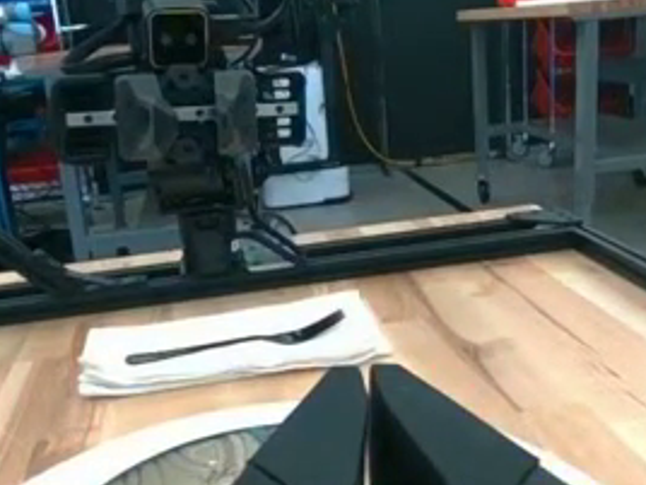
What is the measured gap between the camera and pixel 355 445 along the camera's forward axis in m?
0.078

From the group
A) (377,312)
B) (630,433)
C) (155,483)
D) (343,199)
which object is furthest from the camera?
(343,199)

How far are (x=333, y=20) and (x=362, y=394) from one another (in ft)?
14.388

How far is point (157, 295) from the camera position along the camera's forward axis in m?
0.744

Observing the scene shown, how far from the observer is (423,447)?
7.8 centimetres

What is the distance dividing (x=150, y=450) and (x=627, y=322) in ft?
1.247

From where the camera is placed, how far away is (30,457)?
19.28 inches

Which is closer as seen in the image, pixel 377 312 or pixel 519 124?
pixel 377 312

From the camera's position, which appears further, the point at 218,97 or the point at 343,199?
the point at 343,199

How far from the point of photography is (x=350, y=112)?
447.0 centimetres

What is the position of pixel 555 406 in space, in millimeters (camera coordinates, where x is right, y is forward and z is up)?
(148, 503, -105)

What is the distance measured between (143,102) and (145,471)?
0.255 metres

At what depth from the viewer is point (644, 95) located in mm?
3660

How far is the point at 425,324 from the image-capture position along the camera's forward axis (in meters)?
0.648

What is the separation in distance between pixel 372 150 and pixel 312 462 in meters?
4.505

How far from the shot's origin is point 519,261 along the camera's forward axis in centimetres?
77.5

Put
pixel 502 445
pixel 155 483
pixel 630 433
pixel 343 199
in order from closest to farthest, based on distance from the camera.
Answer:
pixel 502 445, pixel 155 483, pixel 630 433, pixel 343 199

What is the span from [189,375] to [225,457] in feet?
0.505

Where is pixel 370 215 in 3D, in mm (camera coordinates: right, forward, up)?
(222, 3836, 127)

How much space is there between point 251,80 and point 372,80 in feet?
13.203

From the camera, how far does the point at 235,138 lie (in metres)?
0.567

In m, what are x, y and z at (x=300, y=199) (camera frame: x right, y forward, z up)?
(-0.131, 4.234, 0.232)

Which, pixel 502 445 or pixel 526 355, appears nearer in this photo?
pixel 502 445
